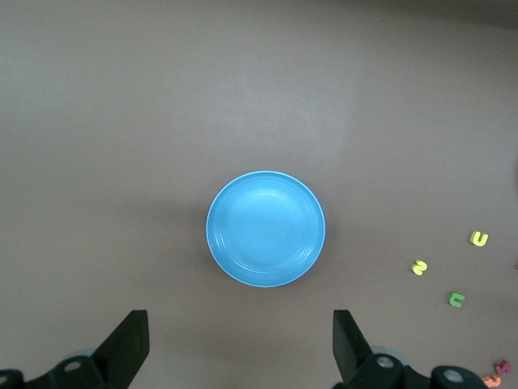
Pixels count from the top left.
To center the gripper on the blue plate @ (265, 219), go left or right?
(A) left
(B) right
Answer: (B)
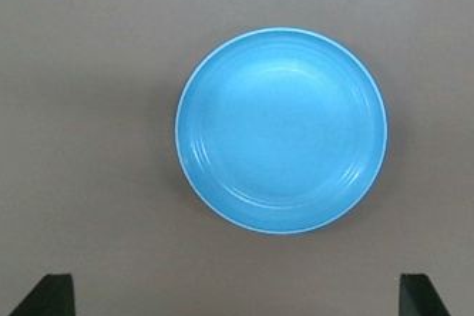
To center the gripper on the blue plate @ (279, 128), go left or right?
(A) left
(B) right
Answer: (B)
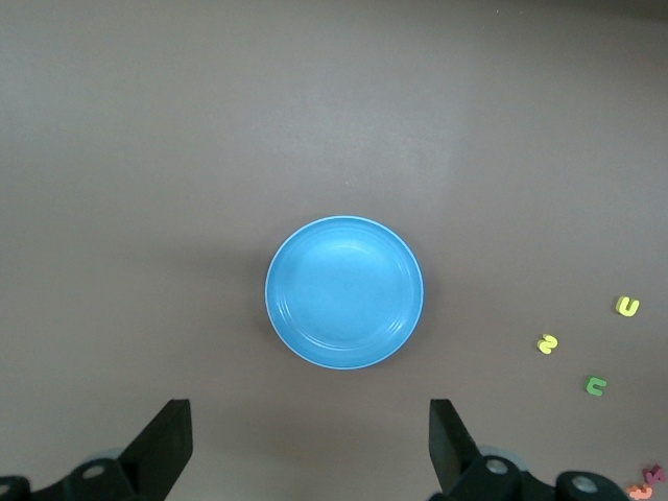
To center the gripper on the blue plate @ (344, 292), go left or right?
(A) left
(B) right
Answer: (B)
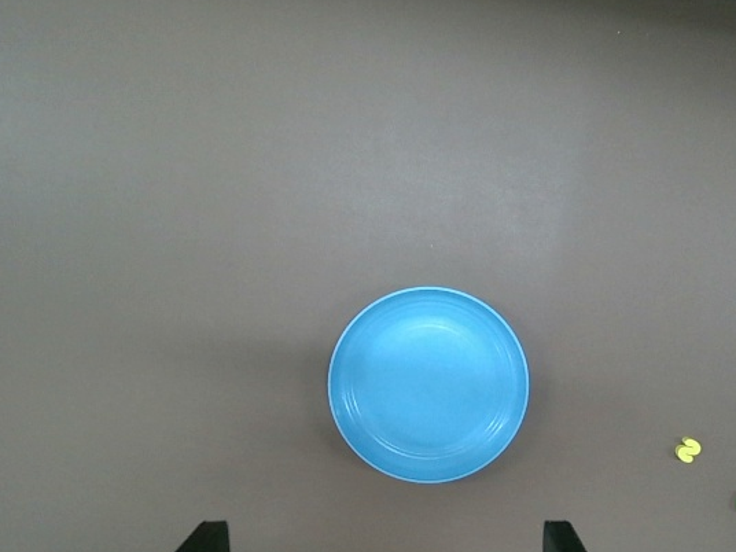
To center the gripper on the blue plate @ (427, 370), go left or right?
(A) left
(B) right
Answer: (B)
